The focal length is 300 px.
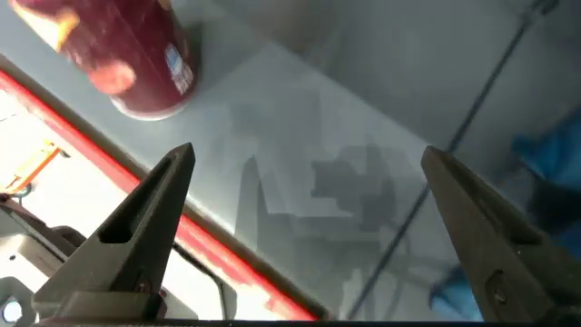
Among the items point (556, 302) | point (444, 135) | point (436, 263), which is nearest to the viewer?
point (556, 302)

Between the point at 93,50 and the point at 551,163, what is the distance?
10.58 inches

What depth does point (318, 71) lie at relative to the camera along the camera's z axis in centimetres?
23.7

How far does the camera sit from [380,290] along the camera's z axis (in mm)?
192

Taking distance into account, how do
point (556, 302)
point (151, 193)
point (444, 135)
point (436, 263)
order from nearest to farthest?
point (556, 302), point (151, 193), point (436, 263), point (444, 135)

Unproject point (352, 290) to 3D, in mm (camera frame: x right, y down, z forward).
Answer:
(41, 82, 191)

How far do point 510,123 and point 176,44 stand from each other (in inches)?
10.04

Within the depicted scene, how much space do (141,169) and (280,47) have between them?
0.467 feet

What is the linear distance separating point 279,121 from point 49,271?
0.282m

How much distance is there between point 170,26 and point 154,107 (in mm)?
58

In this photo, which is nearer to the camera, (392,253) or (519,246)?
(519,246)

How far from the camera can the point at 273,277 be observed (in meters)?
0.193

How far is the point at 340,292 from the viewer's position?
7.51 inches

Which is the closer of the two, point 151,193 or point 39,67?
point 151,193

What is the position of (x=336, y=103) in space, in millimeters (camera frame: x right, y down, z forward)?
(37, -46, 230)

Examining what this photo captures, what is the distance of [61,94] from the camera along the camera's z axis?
0.720ft

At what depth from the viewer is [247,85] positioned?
230 mm

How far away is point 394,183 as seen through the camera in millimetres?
214

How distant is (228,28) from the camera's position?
0.801 ft

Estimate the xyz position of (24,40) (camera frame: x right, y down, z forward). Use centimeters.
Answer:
(-20.3, -9.3, 22.6)

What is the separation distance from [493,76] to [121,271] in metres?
0.293

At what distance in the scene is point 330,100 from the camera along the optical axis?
231mm

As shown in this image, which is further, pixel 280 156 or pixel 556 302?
pixel 280 156
